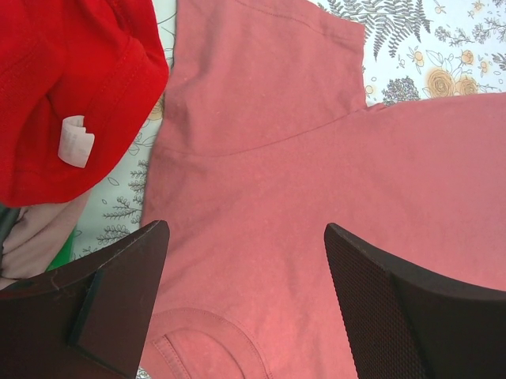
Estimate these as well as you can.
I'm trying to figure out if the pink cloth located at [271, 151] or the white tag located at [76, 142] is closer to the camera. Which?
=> white tag
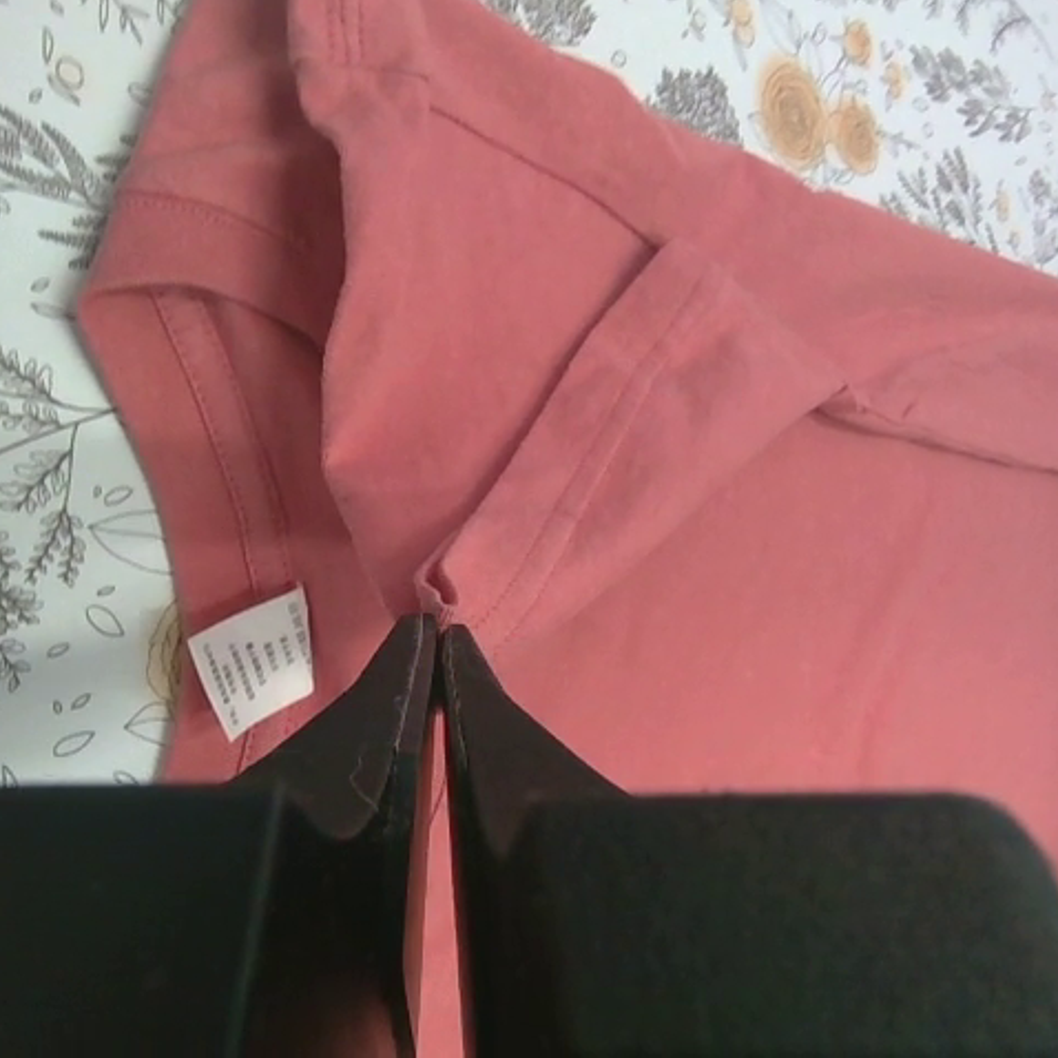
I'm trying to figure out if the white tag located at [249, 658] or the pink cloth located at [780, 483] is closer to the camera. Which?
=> white tag
